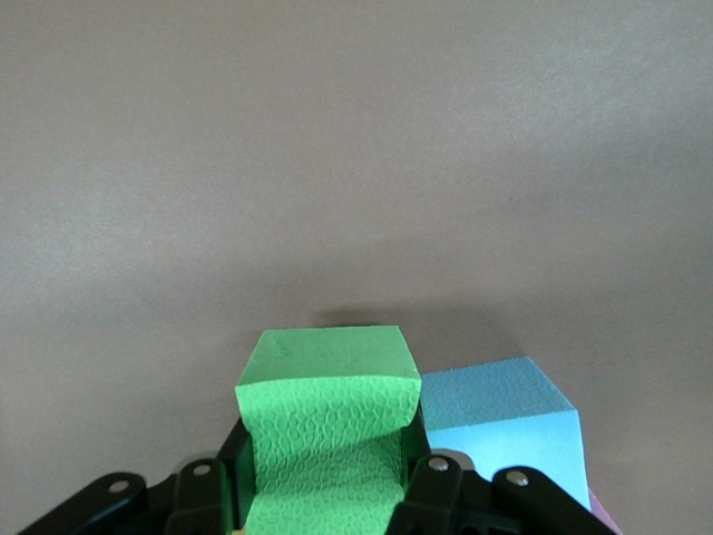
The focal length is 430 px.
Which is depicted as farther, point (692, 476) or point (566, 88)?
point (692, 476)

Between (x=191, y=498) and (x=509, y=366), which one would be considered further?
(x=509, y=366)

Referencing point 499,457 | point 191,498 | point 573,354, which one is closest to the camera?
point 191,498

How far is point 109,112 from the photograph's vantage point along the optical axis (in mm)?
215

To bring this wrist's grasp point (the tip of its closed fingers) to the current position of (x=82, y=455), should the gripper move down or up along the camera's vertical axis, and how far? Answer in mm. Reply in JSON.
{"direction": "down", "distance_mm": 48}

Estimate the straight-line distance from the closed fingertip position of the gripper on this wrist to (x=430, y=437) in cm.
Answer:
3.8

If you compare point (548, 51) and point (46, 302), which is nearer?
point (548, 51)

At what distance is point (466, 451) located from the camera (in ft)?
0.540

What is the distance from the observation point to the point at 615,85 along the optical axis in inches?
7.87

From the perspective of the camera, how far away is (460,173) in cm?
21.0

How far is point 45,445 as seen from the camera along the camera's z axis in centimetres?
24.9

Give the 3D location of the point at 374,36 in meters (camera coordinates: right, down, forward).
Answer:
(0.007, -0.110, 0.202)

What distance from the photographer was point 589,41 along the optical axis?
7.78 inches

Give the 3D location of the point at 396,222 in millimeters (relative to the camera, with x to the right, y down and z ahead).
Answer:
(18, -23, 215)

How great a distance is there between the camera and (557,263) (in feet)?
0.703

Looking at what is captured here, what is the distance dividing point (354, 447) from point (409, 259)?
107 mm

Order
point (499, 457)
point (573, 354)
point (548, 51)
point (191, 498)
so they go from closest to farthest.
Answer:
1. point (191, 498)
2. point (499, 457)
3. point (548, 51)
4. point (573, 354)

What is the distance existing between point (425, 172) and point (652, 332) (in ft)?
0.466

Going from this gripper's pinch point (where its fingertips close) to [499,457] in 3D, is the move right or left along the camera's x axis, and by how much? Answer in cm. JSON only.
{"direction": "right", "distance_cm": 6.5}

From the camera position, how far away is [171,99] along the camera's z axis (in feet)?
0.697

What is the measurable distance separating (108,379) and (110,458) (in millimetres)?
49

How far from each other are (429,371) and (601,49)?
175 mm

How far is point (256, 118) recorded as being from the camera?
212 mm

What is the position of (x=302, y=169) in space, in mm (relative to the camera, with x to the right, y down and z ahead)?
(-28, -49, 214)

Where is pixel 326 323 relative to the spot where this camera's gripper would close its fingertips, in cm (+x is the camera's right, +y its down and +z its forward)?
(-0.6, -3.1, 6.2)

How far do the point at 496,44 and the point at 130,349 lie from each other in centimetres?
24.4

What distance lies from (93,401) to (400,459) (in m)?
0.197
